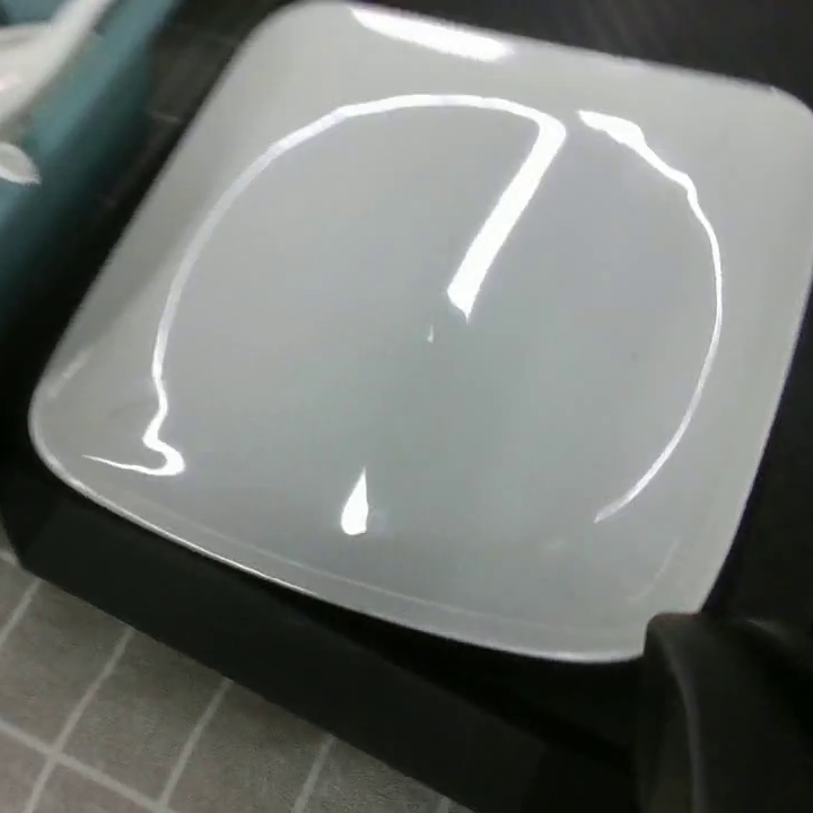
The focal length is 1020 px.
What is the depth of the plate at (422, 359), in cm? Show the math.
Physical size: about 24.6 cm
Edge pixels: (130, 226), (774, 410)
Apparent size = sqrt((774 - 130)^2 + (410 - 226)^2) = 670 px
Distance from the camera = focal length * physical size / apparent size = 1020 * 24.6 / 670 = 37.5 cm
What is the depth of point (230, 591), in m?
0.324
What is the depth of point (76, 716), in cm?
33.8
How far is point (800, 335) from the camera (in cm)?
36.0
